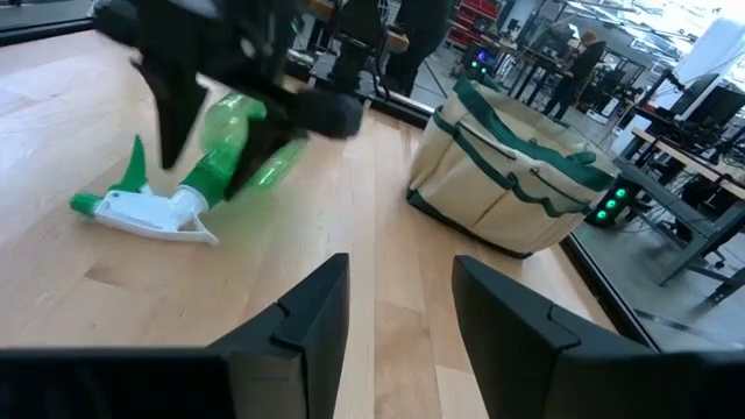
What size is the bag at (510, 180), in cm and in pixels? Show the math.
Real size ≈ 19.7 cm
Edges: (425, 125), (578, 224)
Size in the image = √((578 − 425)² + (224 − 125)²) = 182 px
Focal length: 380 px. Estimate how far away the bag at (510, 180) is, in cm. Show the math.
Distance = focal length × real size / size in the image = 380 × 19.7 / 182 = 41.1 cm
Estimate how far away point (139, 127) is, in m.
0.375
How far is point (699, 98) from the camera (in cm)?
331.4
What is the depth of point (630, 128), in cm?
327.8
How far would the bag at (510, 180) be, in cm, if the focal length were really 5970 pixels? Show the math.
Distance = focal length × real size / size in the image = 5970 × 19.7 / 182 = 646.2 cm
